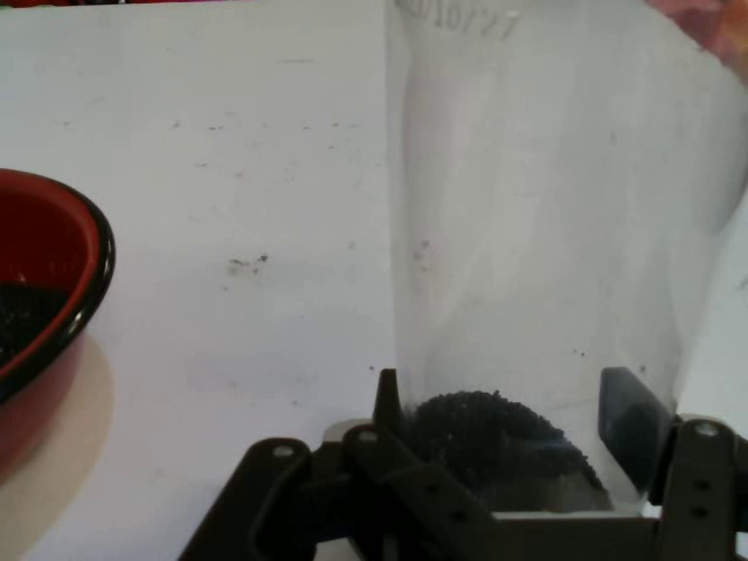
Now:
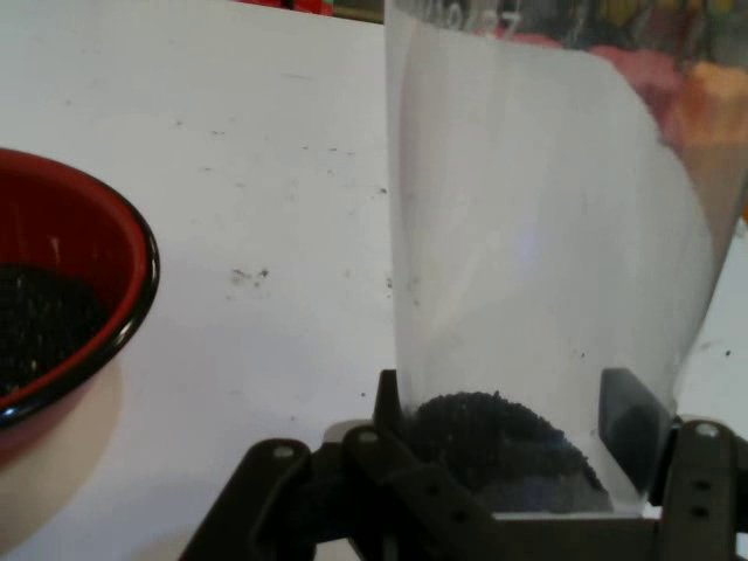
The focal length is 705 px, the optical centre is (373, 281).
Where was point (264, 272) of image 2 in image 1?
[263, 258]
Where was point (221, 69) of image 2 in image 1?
[218, 66]
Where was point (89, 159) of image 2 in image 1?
[84, 173]
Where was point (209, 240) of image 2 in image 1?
[205, 233]
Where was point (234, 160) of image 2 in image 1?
[231, 152]
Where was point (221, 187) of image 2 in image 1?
[218, 180]
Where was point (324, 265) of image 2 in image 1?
[326, 242]
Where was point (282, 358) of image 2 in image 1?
[282, 343]
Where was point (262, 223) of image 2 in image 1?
[260, 209]
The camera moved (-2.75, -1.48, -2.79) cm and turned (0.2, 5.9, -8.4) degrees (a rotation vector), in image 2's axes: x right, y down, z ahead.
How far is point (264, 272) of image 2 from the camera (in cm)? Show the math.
Same point in image 1: (263, 258)
Lens distortion: small
With the camera's turn undone = (263, 258) rotated by (-0.2, -5.9, 8.4) degrees = (192, 238)
Disparity in x = 192 - 264 = -72 px
Pixels from centre = 192 - 373 = -181 px
Depth = (focal length * move right - pixels from centre * move ahead) / disparity = (705 * (-2.75) - (-181) * (-2.79)) / (-72) = (-1938.75 - 504.99) / (-72) = -2443.74 / (-72) = 33.9 cm
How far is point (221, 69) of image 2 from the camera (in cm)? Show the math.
Same point in image 1: (218, 66)
Lens distortion: small
With the camera's turn undone = (218, 66) rotated by (-0.2, -5.9, 8.4) degrees = (175, 37)
Disparity in x = 175 - 221 = -46 px
Pixels from centre = 175 - 373 = -198 px
Depth = (focal length * move right - pixels from centre * move ahead) / disparity = (705 * (-2.75) - (-198) * (-2.79)) / (-46) = (-1938.75 - 552.42) / (-46) = -2491.17 / (-46) = 54.2 cm
